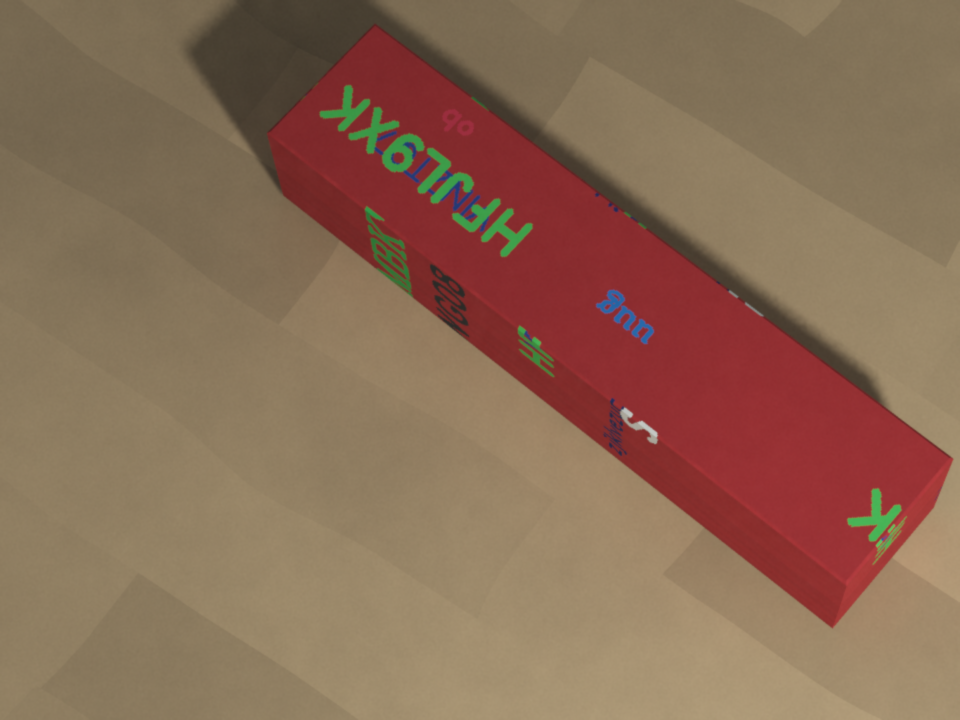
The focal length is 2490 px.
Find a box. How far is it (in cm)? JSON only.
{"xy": [608, 324], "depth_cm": 60.8}
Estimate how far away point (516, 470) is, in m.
0.635
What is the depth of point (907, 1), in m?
0.681
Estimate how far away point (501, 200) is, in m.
0.621
